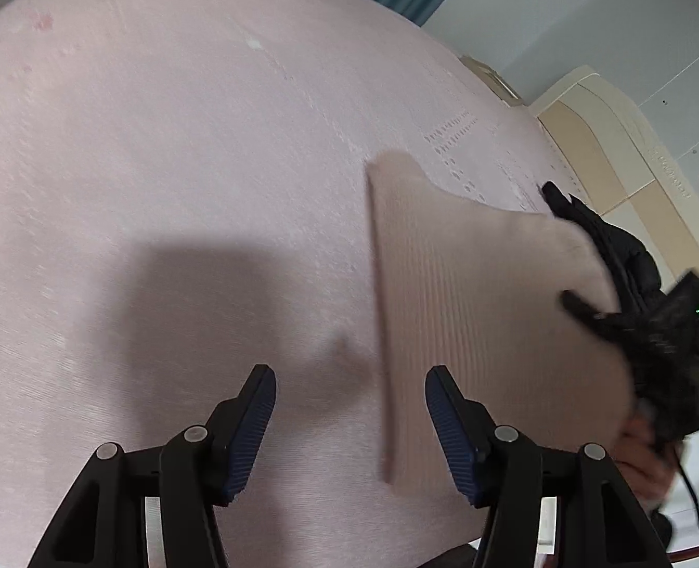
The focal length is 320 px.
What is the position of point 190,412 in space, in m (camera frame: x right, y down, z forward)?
(-0.089, 0.071, 0.154)

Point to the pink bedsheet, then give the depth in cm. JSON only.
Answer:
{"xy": [174, 163], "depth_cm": 21.9}

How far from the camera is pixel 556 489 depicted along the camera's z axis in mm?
59

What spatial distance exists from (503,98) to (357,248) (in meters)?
1.389

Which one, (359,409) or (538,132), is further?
(538,132)

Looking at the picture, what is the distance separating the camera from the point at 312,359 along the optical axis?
0.204 m

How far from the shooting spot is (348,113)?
376 millimetres

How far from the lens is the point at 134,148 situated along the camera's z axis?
0.207 metres

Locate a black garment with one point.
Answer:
(626, 262)

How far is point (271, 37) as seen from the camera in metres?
0.402

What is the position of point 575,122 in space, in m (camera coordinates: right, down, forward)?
(1.212, -0.877, 1.247)

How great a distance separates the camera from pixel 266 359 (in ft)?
0.622

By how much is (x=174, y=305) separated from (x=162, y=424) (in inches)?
2.85

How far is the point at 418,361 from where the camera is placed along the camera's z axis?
24.3cm

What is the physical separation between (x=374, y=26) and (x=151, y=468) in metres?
1.070

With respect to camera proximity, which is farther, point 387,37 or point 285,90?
point 387,37

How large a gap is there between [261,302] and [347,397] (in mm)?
85

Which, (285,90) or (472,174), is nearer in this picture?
(285,90)

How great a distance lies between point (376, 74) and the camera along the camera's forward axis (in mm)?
509

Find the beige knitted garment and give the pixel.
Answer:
(460, 319)
